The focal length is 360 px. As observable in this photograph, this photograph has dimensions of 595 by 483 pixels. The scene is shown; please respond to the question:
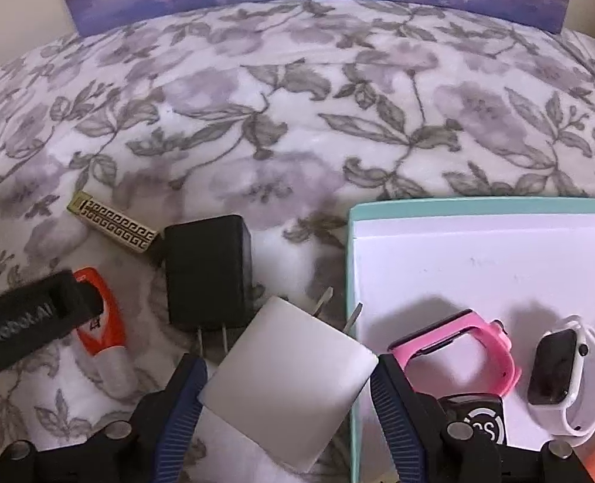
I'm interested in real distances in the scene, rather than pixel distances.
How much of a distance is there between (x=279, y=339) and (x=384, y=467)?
0.319 feet

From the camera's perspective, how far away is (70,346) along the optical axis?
7.19 inches

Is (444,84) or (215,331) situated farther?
(444,84)

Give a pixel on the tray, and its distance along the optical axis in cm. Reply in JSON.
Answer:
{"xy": [527, 207], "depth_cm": 16.9}

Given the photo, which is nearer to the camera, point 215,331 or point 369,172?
point 215,331

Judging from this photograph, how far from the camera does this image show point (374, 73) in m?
0.253

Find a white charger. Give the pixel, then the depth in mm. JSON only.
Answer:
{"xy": [286, 388], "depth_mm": 95}

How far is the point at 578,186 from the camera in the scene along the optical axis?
0.200 metres

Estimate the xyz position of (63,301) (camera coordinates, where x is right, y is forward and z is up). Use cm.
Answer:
(-7.7, 9.9, -1.9)

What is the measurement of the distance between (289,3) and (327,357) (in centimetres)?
36.3

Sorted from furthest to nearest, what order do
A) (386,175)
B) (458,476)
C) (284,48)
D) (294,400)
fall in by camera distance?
(284,48)
(386,175)
(294,400)
(458,476)

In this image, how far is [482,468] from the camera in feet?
0.188

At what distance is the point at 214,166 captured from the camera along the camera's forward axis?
0.227m

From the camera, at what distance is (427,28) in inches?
11.25

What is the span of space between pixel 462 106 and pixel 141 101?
0.244 meters

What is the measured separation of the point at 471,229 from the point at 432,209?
0.035 metres

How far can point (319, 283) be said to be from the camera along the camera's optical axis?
0.187 m

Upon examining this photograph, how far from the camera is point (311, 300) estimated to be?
0.184m

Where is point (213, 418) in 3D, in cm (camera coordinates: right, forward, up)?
(-4.2, 16.1, -8.8)
